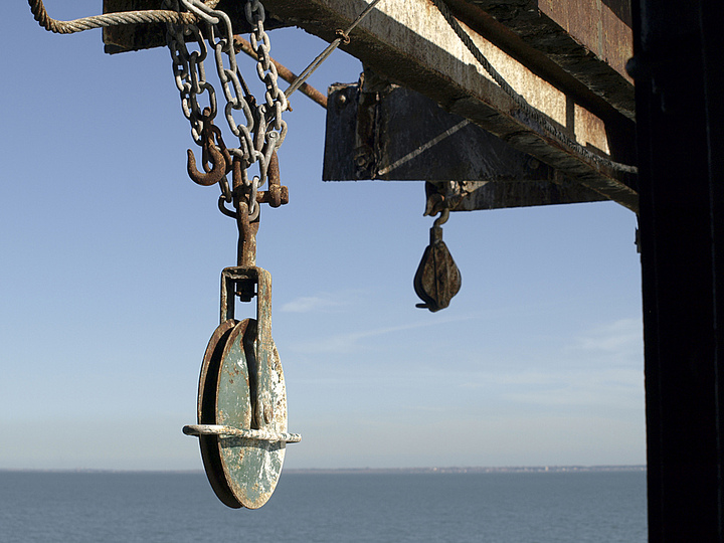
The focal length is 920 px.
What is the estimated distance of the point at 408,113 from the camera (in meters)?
6.16

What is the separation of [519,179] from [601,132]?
66 cm

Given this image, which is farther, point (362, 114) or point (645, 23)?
point (362, 114)

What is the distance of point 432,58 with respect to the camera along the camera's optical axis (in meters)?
4.33

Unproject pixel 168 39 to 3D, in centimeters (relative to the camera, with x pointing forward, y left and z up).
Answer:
(304, 64, 76)

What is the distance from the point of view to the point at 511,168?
6.19 metres

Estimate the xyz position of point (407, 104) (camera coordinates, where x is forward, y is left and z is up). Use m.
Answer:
(6.16, -0.30, 1.12)

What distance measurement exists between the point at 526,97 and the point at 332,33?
180 cm

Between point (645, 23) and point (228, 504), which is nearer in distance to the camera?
point (645, 23)

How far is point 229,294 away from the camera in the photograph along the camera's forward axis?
2.90 meters

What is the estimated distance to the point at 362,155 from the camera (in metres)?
6.25

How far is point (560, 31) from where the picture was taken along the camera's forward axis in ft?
14.7

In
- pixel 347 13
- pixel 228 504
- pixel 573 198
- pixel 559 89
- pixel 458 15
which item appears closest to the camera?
pixel 228 504

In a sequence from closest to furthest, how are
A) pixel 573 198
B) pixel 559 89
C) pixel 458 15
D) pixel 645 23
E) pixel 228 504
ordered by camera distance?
pixel 645 23 < pixel 228 504 < pixel 458 15 < pixel 559 89 < pixel 573 198

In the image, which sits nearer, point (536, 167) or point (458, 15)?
point (458, 15)

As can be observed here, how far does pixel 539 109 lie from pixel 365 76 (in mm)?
1068

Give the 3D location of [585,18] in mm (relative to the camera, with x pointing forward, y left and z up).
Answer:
(4770, -1154, 1305)

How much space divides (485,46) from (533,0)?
79 cm

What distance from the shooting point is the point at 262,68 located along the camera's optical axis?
9.77 ft

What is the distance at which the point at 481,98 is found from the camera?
473cm

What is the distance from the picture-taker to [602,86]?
17.4 feet

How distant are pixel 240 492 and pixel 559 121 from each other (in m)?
3.69

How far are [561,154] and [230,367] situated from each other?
130 inches
